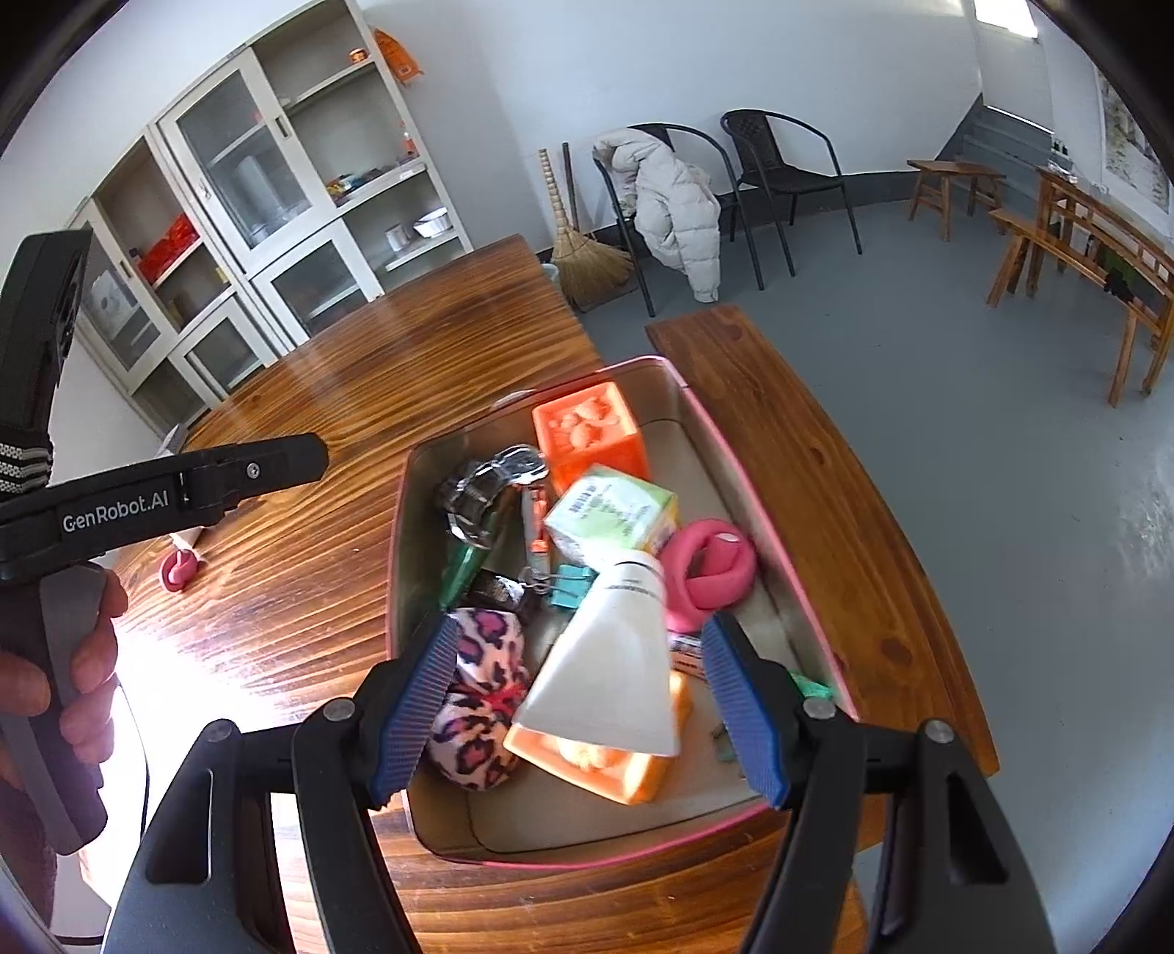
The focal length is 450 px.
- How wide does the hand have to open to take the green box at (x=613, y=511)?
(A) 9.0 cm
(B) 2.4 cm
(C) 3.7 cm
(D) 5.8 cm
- D
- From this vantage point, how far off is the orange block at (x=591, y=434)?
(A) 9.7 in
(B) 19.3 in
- A
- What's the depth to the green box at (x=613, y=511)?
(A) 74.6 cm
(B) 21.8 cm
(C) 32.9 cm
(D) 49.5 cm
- B
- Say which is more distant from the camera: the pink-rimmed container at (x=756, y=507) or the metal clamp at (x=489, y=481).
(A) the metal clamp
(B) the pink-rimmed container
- A
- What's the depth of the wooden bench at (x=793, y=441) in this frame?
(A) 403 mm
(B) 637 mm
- B
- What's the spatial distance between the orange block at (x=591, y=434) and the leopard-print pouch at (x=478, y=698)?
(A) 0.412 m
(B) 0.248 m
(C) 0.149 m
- C
